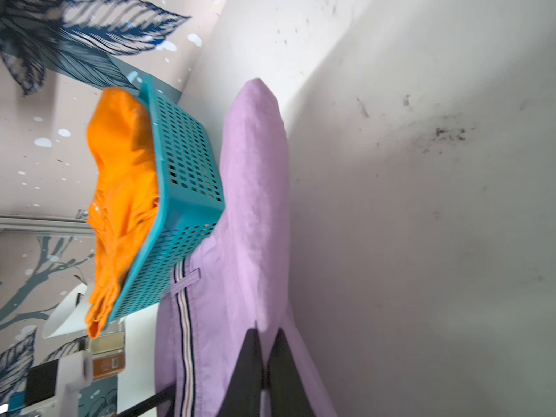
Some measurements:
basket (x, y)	(184, 180)
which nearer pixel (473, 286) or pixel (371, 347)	pixel (473, 286)
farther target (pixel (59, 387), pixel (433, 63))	pixel (59, 387)
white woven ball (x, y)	no white woven ball in this image
